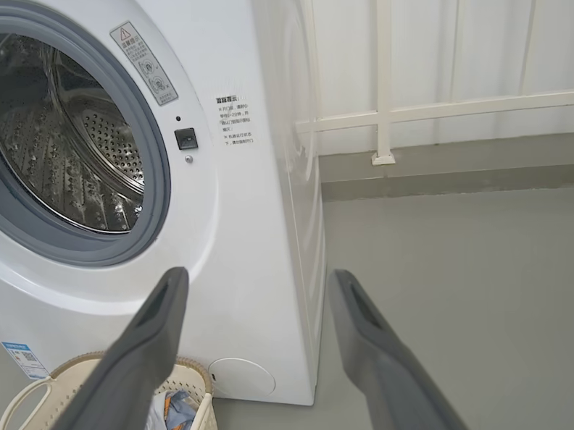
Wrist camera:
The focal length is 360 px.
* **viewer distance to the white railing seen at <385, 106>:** 109.6cm.
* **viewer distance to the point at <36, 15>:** 31.5cm.
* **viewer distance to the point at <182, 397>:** 50.8cm.
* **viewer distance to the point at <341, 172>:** 116.1cm.
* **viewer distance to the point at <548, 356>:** 59.1cm.
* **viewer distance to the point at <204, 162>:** 37.4cm.
